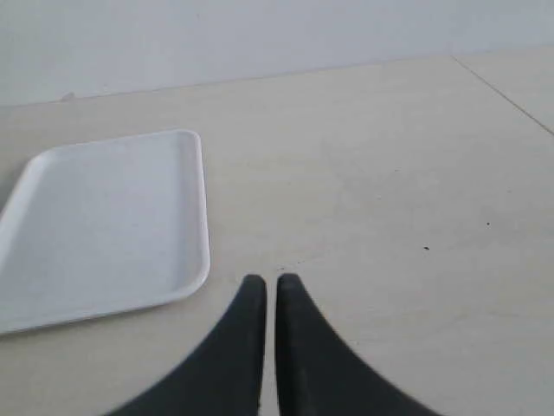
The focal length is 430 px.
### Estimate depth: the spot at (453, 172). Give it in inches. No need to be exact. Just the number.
17

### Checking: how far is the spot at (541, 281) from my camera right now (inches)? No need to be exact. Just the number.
12

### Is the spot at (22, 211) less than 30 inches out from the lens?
yes

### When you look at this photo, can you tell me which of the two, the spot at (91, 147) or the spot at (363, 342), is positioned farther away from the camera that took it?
spot at (91, 147)

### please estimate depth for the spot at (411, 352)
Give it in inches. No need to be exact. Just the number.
11

